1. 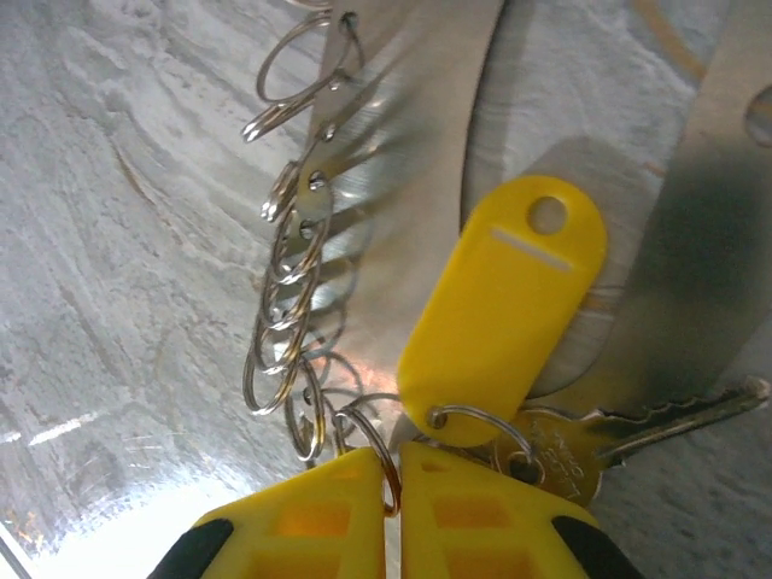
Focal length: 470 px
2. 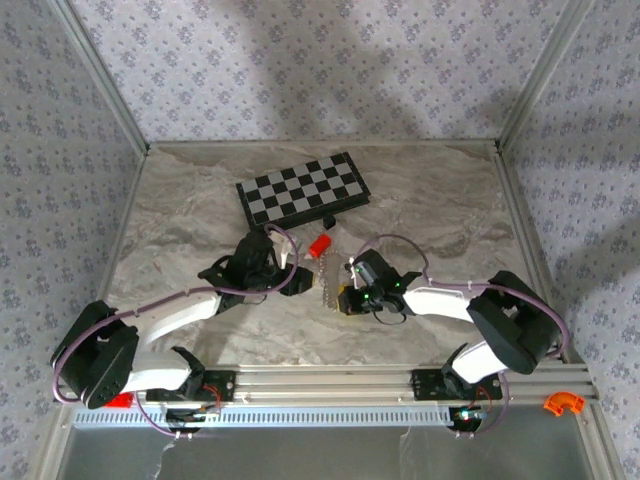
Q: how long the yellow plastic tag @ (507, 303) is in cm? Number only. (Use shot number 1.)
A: 4.9
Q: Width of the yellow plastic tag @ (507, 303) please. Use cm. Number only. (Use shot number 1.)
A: 2.2
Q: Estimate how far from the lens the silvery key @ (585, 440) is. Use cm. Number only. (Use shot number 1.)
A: 7.6
